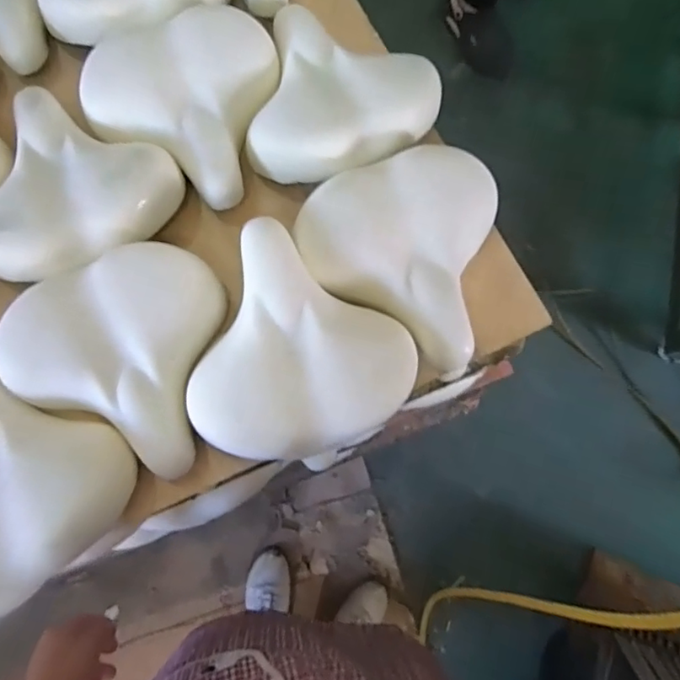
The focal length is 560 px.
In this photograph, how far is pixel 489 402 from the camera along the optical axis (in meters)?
1.320

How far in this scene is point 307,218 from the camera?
627 millimetres

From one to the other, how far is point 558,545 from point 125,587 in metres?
0.920

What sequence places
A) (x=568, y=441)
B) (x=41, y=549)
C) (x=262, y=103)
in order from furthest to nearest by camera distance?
1. (x=568, y=441)
2. (x=262, y=103)
3. (x=41, y=549)

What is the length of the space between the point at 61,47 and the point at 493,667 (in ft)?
4.427

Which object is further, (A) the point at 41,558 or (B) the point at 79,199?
(B) the point at 79,199

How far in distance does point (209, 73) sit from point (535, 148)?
44.36 inches

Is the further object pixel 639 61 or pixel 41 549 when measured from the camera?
pixel 639 61

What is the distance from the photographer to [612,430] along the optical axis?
1209mm

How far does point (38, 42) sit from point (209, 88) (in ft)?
0.885

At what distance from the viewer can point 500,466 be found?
130.3 centimetres

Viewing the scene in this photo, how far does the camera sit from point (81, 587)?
1.145 m

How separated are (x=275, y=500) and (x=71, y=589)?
1.497 feet

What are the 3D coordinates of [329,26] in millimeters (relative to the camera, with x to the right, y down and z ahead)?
(-19, -434, 761)

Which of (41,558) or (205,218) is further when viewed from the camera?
(205,218)

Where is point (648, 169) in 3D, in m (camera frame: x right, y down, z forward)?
(0.777, -0.439, 1.472)

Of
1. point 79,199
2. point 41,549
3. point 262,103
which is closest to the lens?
point 41,549

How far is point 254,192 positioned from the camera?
0.704 meters

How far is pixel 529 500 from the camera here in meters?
1.266

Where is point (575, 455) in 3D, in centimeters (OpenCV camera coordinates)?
(49.6, 24.3, 123.8)

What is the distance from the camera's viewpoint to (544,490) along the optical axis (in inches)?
49.39

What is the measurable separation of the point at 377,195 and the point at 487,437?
2.760 ft

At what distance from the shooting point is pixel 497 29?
57.17 inches
